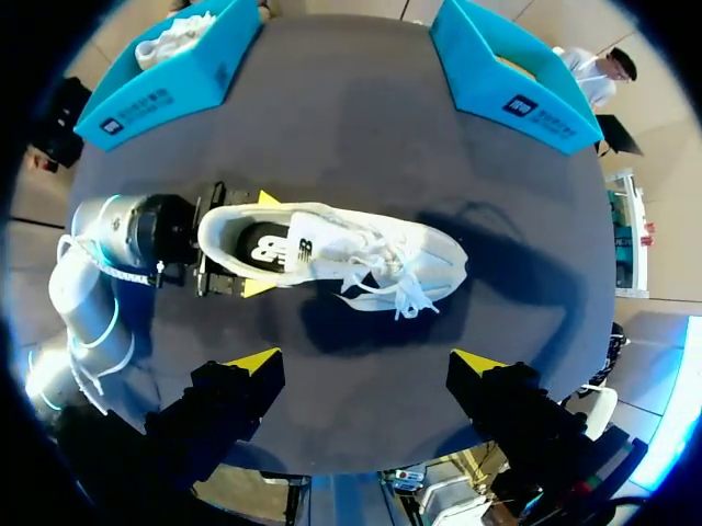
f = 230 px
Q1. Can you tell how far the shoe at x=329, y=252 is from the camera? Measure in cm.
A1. about 19.3 centimetres

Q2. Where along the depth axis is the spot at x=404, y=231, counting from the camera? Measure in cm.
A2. about 21.7 centimetres

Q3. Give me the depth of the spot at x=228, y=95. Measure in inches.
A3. about 10.2 inches

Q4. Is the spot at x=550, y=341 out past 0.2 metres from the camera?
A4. yes

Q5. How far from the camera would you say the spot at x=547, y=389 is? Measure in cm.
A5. about 35.4 centimetres

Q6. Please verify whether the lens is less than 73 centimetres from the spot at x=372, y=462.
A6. yes

